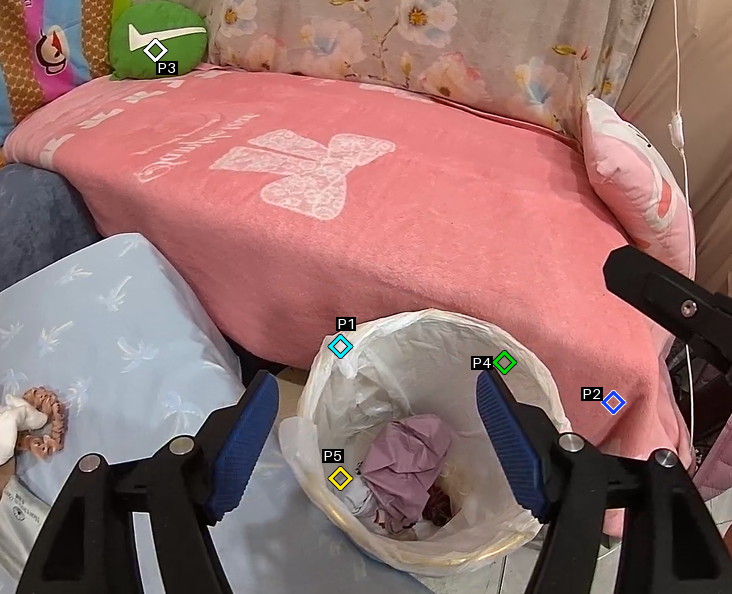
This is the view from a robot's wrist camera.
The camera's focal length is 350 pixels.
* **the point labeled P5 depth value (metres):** 0.396
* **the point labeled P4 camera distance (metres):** 0.353
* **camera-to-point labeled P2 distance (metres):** 0.357
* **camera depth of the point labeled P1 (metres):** 0.311
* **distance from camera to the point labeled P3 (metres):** 0.752
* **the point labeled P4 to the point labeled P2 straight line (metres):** 0.183
